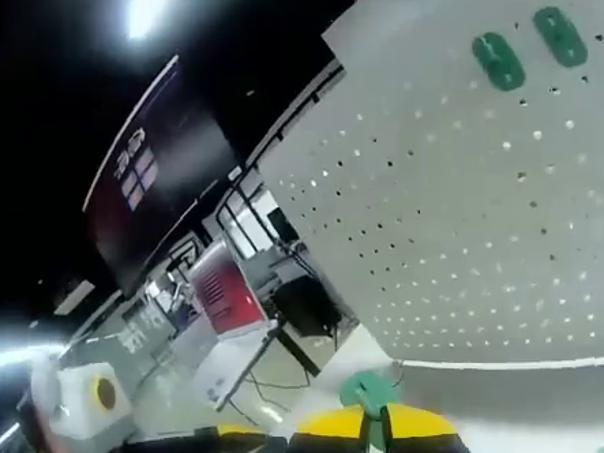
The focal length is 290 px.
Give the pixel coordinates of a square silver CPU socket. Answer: I don't see any square silver CPU socket in this image.
Locate a green hook assembly with one point. Answer: (371,388)
closer one? the point at (191,85) / the point at (330,42) Answer: The point at (191,85) is closer to the camera.
